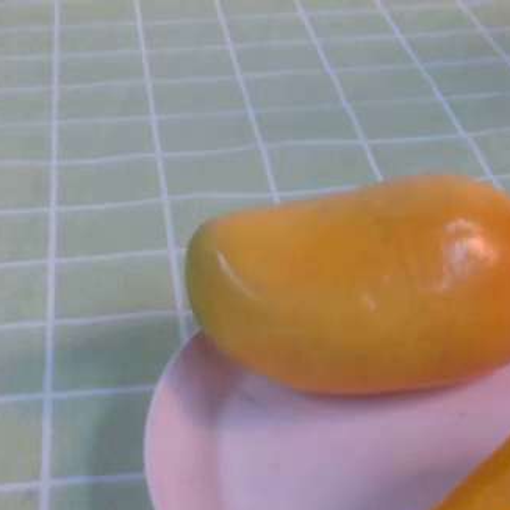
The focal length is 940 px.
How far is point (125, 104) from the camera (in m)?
0.475
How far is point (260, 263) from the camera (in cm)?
27.0
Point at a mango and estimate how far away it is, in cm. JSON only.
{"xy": [424, 280], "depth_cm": 26.5}
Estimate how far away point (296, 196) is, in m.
0.405
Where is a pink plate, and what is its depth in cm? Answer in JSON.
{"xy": [285, 488], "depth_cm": 27.9}
